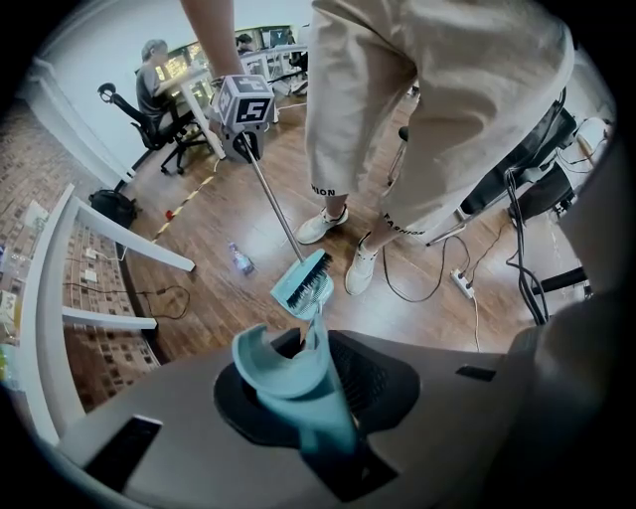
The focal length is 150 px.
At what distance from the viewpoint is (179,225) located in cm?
85.6

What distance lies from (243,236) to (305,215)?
37.1 centimetres

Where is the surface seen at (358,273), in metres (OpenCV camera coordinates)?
(0.191, 0.100, 0.655)

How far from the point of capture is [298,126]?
1.176 meters

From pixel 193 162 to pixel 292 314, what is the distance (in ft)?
5.520

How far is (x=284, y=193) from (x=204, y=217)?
57.5 centimetres

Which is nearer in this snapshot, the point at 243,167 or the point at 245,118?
the point at 245,118

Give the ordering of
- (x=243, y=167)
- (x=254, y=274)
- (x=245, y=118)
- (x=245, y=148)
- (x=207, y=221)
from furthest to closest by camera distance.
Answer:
1. (x=243, y=167)
2. (x=207, y=221)
3. (x=254, y=274)
4. (x=245, y=148)
5. (x=245, y=118)

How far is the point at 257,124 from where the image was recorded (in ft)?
0.760

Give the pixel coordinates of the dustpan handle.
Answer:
(282, 364)

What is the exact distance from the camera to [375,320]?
24.92 inches

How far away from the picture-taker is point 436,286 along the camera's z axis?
670 millimetres

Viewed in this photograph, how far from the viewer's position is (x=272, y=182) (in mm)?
928

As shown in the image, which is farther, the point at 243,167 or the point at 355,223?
the point at 243,167

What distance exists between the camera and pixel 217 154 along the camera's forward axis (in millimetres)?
1016

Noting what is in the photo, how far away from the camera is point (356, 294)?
26.66 inches

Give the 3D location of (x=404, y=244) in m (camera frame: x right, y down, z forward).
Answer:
(0.494, -0.042, 0.759)

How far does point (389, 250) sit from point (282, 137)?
1257mm
